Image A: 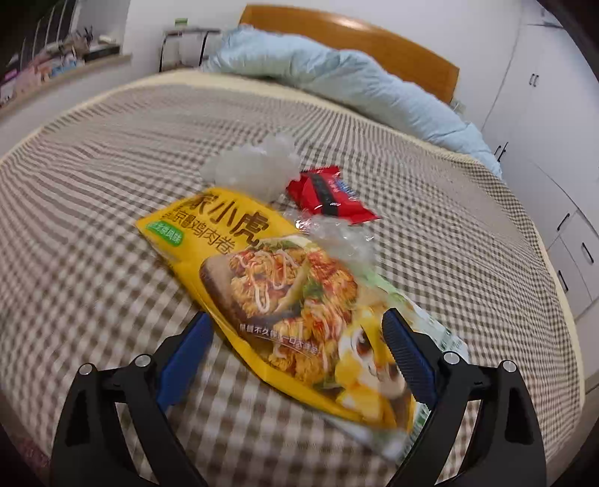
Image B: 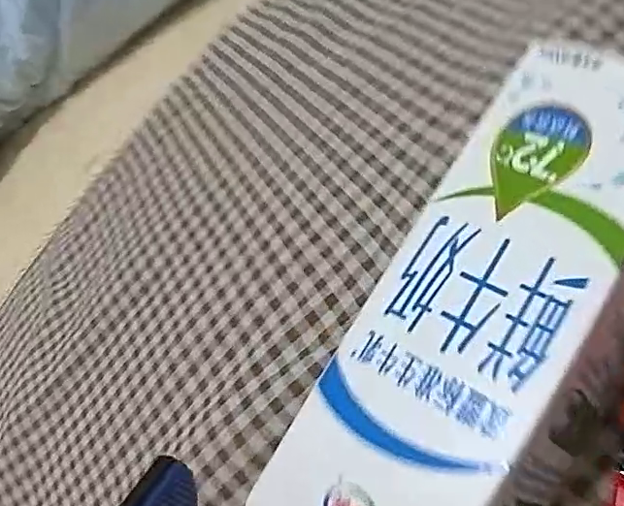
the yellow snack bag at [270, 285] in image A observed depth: 0.111 m
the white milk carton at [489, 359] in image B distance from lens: 0.163 m
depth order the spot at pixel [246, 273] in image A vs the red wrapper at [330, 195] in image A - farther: the red wrapper at [330, 195] in image A
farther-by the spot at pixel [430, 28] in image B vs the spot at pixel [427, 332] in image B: 0.195 m
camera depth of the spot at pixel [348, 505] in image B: 0.168 m
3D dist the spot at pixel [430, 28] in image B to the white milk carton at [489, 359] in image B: 0.280 m
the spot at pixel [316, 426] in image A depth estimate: 0.086 m
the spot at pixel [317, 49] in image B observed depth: 0.436 m
